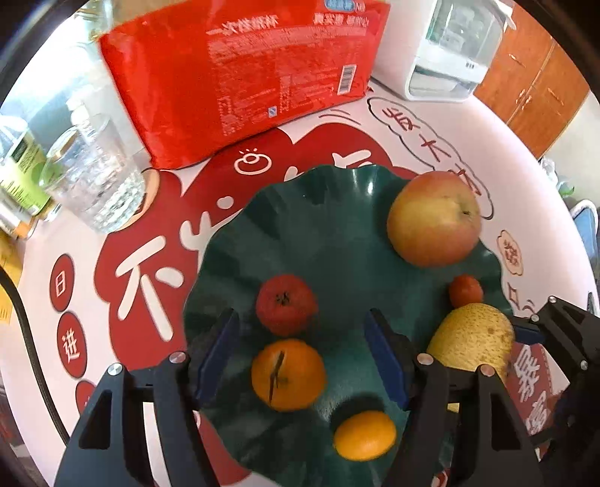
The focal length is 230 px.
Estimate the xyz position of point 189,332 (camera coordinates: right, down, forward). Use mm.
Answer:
(-62, 45, 115)

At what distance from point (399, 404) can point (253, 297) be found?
0.331 feet

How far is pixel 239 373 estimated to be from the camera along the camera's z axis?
0.384ft

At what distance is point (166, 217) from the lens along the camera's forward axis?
172 millimetres

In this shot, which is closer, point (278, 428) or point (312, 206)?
point (278, 428)

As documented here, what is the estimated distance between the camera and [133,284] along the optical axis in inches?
5.83

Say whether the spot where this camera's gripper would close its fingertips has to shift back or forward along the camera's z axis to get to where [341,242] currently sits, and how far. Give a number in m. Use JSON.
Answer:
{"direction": "forward", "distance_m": 0.028}

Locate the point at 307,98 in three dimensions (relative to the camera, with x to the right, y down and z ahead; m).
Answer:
(0.009, -0.161, 0.200)

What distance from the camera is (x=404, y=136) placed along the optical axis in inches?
9.09

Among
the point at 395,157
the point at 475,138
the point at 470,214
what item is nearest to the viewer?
the point at 470,214

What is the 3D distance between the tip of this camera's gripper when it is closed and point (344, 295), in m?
0.035

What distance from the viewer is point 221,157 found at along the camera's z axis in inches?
7.85

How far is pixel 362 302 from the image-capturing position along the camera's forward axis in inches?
5.75

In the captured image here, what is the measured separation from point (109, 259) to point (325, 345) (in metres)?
0.193

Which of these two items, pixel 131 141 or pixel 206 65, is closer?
pixel 206 65

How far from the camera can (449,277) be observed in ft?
0.507

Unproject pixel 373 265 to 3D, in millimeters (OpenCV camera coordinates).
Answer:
(52, 8, 156)

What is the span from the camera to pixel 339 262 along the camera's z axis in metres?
0.155

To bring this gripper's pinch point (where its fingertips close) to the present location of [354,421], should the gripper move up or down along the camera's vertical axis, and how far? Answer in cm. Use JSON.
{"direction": "down", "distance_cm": 6.1}

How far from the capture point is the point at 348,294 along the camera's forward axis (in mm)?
147

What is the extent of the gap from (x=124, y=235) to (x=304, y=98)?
0.218 m

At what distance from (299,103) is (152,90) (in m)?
0.146

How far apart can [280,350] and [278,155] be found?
0.171 metres

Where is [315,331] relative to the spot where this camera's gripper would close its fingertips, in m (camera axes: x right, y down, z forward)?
(0.011, 0.013, 0.007)

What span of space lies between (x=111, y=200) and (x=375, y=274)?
223 mm

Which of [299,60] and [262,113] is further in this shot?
[262,113]

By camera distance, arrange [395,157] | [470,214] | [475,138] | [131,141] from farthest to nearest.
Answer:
[475,138], [395,157], [131,141], [470,214]
